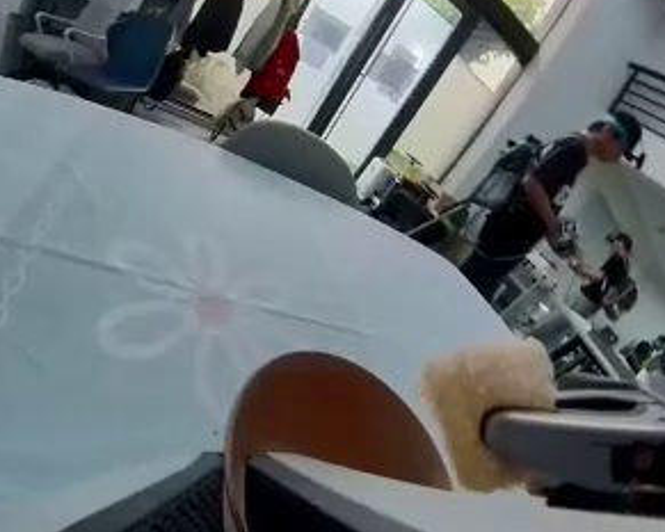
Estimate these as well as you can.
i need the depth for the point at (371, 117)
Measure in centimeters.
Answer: 360.4 cm.
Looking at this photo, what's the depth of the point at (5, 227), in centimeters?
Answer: 15.0 cm.
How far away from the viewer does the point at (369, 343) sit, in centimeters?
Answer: 30.3 cm.
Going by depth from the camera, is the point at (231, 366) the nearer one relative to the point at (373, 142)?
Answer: Yes.
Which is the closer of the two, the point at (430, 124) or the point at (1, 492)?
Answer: The point at (1, 492).
